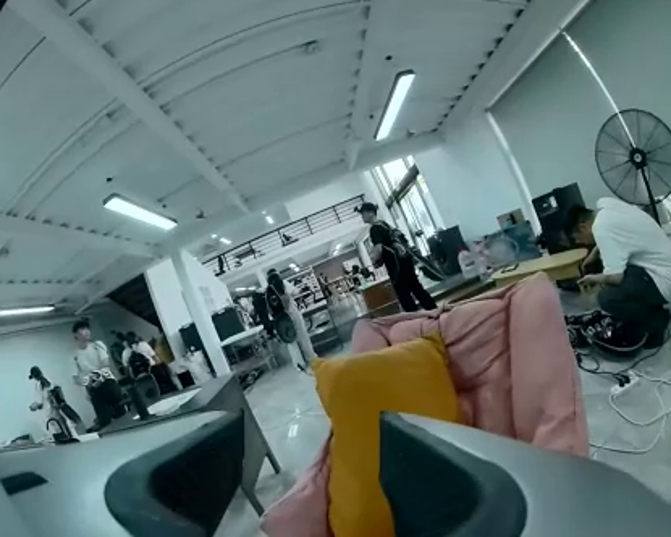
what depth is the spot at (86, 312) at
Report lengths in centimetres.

Around 323.0 centimetres.

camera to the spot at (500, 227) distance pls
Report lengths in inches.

Around 149.4 inches.

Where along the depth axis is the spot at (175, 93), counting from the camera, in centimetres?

Around 151.9 centimetres.

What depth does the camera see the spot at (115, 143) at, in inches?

Around 61.5 inches.

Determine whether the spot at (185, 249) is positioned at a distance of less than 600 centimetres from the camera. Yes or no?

Yes.

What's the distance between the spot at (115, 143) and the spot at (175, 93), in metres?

Around 0.724 metres.

